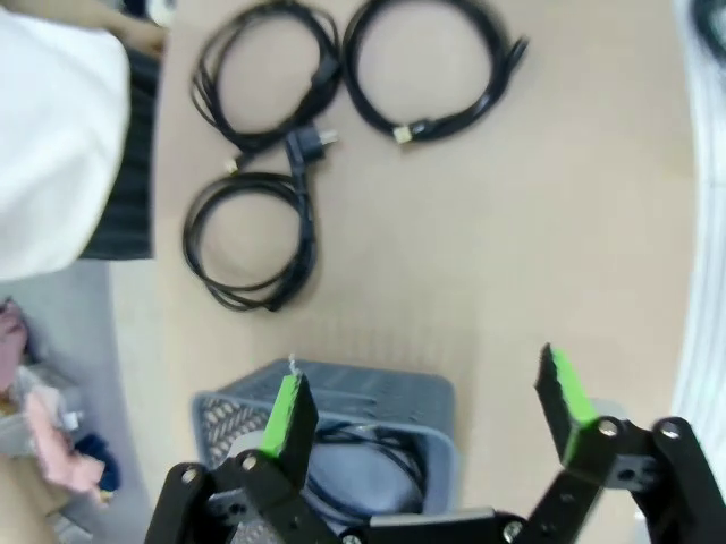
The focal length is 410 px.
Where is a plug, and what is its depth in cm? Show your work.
Location: (306, 144)
Endpoints: (306, 126), (317, 161)
Apparent size = √((317 - 306)² + (161 - 126)²) = 37 px
Actual size ≈ 3.4 cm
Depth = focal length × actual size / apparent size = 410 × 3.4 / 37 = 37.7 cm
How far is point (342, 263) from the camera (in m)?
0.403
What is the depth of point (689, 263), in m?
0.310
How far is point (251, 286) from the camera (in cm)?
40.4
